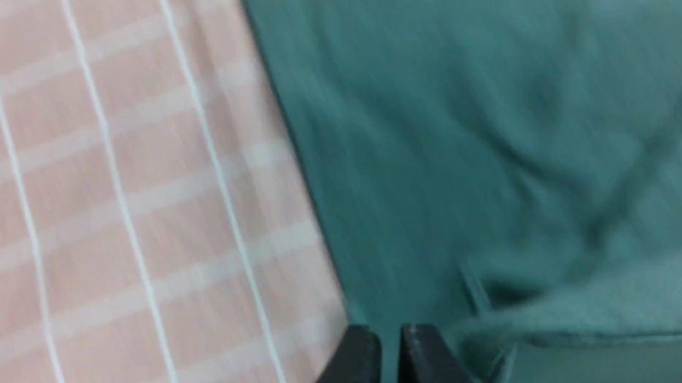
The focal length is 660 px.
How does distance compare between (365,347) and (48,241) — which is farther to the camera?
(48,241)

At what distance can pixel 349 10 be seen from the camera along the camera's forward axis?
0.321 metres

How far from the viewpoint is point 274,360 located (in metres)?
0.293

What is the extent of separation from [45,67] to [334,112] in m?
0.149

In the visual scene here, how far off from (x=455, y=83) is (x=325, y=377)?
0.765 ft

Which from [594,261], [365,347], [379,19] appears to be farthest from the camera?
[379,19]

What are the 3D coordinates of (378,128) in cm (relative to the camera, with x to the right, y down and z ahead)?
(1.8, -2.9, 30.8)

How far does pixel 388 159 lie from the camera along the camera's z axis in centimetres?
30.4

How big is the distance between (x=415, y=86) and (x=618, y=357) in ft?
0.488

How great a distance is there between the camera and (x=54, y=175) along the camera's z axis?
32.7 cm

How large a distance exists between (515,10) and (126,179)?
20.2cm

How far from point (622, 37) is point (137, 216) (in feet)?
0.793

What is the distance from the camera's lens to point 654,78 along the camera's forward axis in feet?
0.968

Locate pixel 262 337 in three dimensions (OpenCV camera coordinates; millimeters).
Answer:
(-35, 66, 296)

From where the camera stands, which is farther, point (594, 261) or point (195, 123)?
point (195, 123)

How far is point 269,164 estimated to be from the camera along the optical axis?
0.311 m

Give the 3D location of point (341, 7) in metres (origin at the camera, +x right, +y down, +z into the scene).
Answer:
(0.000, -0.089, 0.322)

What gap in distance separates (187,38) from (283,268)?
0.126 meters

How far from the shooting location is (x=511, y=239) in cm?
29.0

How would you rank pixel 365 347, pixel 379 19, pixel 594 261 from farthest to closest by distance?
pixel 379 19
pixel 594 261
pixel 365 347

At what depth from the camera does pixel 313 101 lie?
1.029 feet

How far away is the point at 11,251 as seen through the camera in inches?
12.65

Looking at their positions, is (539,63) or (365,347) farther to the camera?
(539,63)
